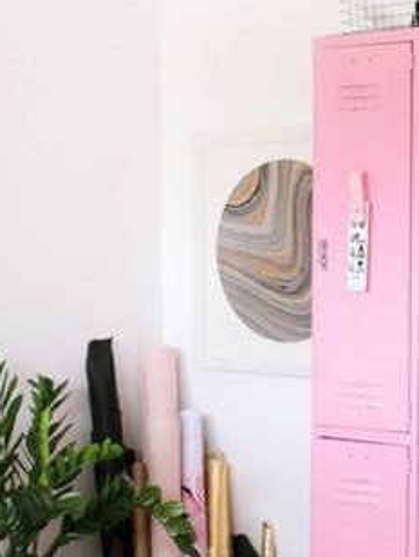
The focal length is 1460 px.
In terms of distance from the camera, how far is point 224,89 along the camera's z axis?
434 cm

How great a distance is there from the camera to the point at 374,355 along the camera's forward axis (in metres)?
3.40

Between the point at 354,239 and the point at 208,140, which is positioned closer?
the point at 354,239

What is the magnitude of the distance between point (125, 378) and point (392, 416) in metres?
1.25

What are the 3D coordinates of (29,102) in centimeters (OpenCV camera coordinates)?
(-50, -49, 414)

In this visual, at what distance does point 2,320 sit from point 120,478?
573mm

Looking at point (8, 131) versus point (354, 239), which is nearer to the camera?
point (354, 239)

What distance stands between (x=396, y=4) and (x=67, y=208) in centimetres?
117

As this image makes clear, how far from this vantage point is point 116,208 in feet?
14.4

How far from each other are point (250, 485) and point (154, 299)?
0.66 m

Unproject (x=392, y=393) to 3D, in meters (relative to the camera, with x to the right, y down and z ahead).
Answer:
(0.42, 0.27, 3.37)

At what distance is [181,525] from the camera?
3838 mm

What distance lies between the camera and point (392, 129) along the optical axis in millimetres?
3365

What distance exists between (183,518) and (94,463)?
0.34 meters

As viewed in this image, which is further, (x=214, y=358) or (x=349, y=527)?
(x=214, y=358)

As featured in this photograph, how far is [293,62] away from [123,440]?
120cm

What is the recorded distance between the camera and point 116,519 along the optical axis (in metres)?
3.83

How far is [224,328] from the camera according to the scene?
433 centimetres

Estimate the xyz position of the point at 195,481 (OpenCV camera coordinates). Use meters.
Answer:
(-0.04, 0.59, 4.20)

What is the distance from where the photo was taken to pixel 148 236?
4.50m

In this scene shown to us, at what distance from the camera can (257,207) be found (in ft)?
13.9
